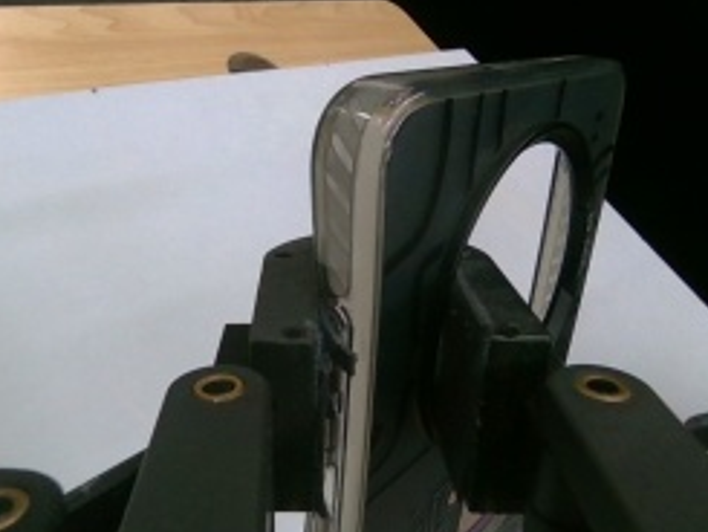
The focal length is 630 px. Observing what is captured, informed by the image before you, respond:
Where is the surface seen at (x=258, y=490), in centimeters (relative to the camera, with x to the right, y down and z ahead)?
(-0.9, 2.1, 5.8)

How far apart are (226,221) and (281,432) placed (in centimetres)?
28.4

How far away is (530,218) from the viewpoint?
0.509 m

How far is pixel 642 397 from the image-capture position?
0.247ft

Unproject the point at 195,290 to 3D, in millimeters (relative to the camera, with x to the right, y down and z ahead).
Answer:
(-82, 13, 317)

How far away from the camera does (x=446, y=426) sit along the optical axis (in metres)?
0.093

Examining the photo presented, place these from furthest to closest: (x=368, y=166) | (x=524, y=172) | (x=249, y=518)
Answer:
(x=524, y=172) > (x=368, y=166) > (x=249, y=518)

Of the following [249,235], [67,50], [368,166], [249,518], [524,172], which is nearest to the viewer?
[249,518]

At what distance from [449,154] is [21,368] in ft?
0.765

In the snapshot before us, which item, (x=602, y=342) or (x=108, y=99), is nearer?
(x=108, y=99)

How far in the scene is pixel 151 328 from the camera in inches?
11.49

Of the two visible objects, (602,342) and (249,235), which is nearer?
(249,235)

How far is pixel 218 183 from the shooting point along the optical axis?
0.368 metres

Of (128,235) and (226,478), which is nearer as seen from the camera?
(226,478)

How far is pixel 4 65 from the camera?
0.367 meters

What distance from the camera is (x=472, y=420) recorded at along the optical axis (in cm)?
8.4

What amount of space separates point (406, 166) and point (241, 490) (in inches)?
1.69

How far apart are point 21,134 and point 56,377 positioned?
0.144m

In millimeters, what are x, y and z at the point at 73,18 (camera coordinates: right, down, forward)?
(-194, -171, 421)

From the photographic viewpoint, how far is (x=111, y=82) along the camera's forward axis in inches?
15.86

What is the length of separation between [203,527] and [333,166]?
48 millimetres

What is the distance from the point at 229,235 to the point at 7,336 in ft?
0.428

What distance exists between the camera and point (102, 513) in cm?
6.7
